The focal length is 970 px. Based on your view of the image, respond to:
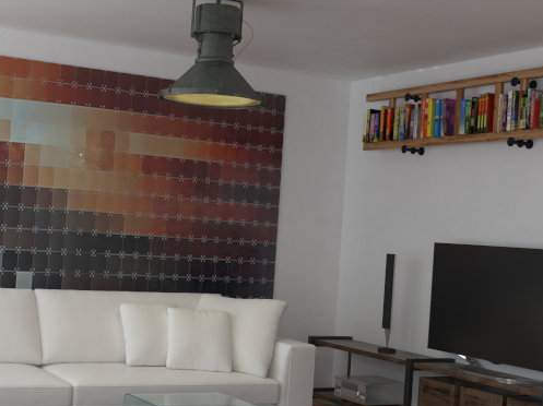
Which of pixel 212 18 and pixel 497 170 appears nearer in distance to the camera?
pixel 212 18

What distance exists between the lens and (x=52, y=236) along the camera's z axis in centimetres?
650

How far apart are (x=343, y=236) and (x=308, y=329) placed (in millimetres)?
783

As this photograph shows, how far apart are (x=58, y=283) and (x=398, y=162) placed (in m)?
2.62

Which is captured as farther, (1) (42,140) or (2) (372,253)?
(2) (372,253)

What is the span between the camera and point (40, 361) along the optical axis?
5553 millimetres

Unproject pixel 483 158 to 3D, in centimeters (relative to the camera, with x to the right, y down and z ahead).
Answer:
(137, -29, 648)

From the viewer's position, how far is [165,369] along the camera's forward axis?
18.7 ft

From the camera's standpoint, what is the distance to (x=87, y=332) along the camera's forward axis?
5.73 meters

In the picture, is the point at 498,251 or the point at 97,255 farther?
the point at 97,255

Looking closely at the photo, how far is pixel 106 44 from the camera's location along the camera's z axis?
264 inches

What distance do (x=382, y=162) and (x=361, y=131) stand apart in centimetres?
39

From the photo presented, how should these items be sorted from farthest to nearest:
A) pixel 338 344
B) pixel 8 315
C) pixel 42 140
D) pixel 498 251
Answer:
pixel 338 344 → pixel 42 140 → pixel 498 251 → pixel 8 315

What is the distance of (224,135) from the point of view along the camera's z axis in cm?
719

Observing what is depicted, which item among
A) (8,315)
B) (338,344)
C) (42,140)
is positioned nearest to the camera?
(8,315)

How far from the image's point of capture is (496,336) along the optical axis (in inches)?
236

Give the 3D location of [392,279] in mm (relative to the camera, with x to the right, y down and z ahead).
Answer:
(832, 534, 6795)

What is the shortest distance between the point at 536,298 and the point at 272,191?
234cm

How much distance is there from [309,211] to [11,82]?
2.54 m

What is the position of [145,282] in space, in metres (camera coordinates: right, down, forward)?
(-0.90, 0.57, 6.86)

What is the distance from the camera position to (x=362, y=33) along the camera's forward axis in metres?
5.96

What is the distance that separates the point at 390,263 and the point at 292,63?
1616 mm

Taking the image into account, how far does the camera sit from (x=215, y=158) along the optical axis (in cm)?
715
